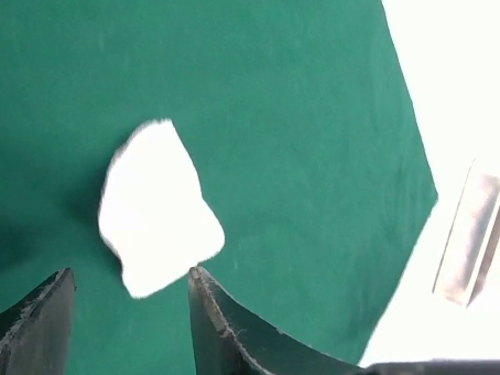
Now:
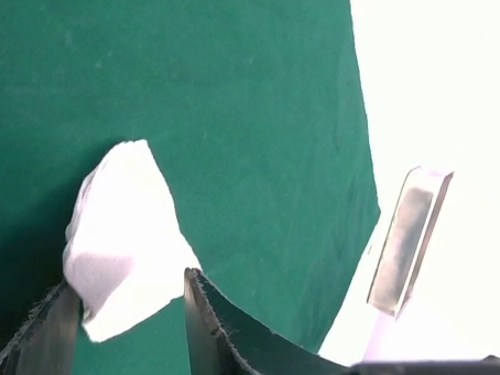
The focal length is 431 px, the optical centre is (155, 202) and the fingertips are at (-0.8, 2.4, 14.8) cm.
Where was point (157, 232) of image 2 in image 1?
[183, 205]
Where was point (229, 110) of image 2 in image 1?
[252, 94]
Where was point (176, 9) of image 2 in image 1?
[194, 8]
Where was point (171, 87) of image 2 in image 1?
[193, 75]
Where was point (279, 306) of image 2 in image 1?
[321, 285]
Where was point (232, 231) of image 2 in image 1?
[262, 207]
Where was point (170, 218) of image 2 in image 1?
[195, 193]
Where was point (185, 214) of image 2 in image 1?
[211, 189]
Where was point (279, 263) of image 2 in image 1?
[317, 241]
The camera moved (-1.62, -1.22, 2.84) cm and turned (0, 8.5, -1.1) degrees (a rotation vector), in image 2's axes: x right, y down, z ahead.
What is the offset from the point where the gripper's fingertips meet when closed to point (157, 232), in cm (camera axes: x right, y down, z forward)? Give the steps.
Match in image 1: (183, 205)
Lens distortion: small
Without the rotation = (183, 205) rotated by (0, -8.5, 1.1) degrees = (119, 205)
Shift in x = 119 - 157 = -38 px
Pixels from centre = 119 - 155 = -36 px
Depth = (focal length × move right - pixels from centre × move ahead) / shift = (431 × (-1.62) - (-36) × 2.84) / (-38) = (-698.22 - (-102.24)) / (-38) = -595.98 / (-38) = 15.7 cm
Right of the camera = (x - centre x) × depth / focal length = (157 - 155) × 15.7 / 431 = 0.1 cm
Down from the camera = (y - centre y) × depth / focal length = (232 - 202) × 15.7 / 431 = 1.1 cm
From the fingertips = (right, down, depth) - fingertips = (0.1, 1.1, 15.7) - (-0.8, 2.4, 14.8) = (0.9, -1.3, 0.9) cm
Between the fingers? no
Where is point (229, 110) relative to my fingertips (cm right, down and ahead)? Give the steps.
Match in image 1: (252, 94)
Lens distortion: small
Without the rotation = (252, 94) rotated by (0, -8.5, 1.1) degrees = (189, 98)
Shift in x = 189 - 229 = -40 px
Pixels from centre = 189 - 155 = 34 px
Depth = (focal length × move right - pixels from centre × move ahead) / shift = (431 × (-1.62) - 34 × 2.84) / (-40) = (-698.22 - 96.56) / (-40) = -794.78 / (-40) = 19.9 cm
Right of the camera = (x - centre x) × depth / focal length = (229 - 155) × 19.9 / 431 = 3.4 cm
Down from the camera = (y - centre y) × depth / focal length = (110 - 202) × 19.9 / 431 = -4.2 cm
From the fingertips = (right, down, depth) - fingertips = (3.4, -4.2, 19.9) - (-0.8, 2.4, 14.8) = (4.2, -6.6, 5.1) cm
Between the fingers? no
